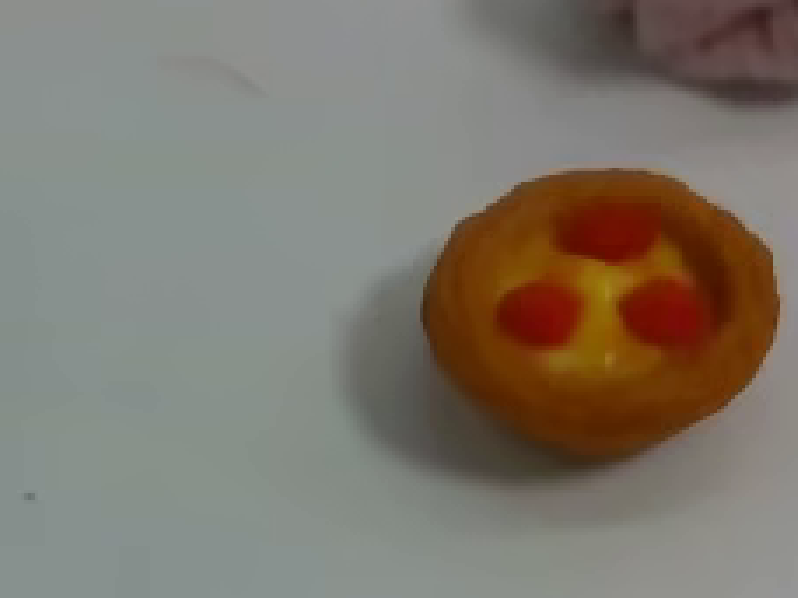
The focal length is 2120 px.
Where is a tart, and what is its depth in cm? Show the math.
Location: (600, 309)
Edge pixels: (462, 222), (733, 396)
Apparent size = √((733 − 462)² + (396 − 222)²) = 322 px
Actual size ≈ 7.2 cm
Depth = focal length × actual size ÷ apparent size = 2120 × 7.2 ÷ 322 = 47.4 cm
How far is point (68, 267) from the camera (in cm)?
52.3
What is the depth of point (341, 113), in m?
0.549
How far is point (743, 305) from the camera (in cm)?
45.0
